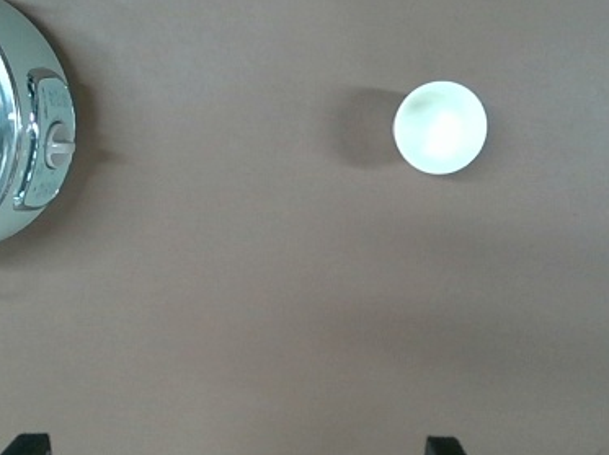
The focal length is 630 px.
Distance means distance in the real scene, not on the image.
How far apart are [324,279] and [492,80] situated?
0.252 metres

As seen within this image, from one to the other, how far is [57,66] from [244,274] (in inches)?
10.38

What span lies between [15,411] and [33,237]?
192 millimetres

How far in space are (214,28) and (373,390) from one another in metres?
0.396

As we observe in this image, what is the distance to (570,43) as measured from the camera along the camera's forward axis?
0.607 m

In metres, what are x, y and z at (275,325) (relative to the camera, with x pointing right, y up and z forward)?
(-0.031, -0.100, 0.646)

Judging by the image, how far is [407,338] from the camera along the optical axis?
0.650m

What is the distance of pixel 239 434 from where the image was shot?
26.16 inches

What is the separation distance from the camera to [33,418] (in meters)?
0.659

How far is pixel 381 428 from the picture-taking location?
66.5cm

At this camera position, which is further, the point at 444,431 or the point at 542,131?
the point at 444,431

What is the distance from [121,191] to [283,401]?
273mm

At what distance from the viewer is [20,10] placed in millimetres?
595

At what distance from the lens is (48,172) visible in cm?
53.3

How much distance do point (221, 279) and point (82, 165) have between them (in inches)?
7.03

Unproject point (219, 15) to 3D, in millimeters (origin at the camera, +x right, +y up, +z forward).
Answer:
(-81, 201, 598)

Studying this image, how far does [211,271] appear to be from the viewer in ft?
2.089

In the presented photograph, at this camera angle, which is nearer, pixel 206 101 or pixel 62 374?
pixel 206 101

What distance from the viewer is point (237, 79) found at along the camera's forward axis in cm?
60.7

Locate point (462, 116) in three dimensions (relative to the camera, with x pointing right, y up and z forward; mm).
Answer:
(134, 95, 545)

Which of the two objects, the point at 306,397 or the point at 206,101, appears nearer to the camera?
the point at 206,101
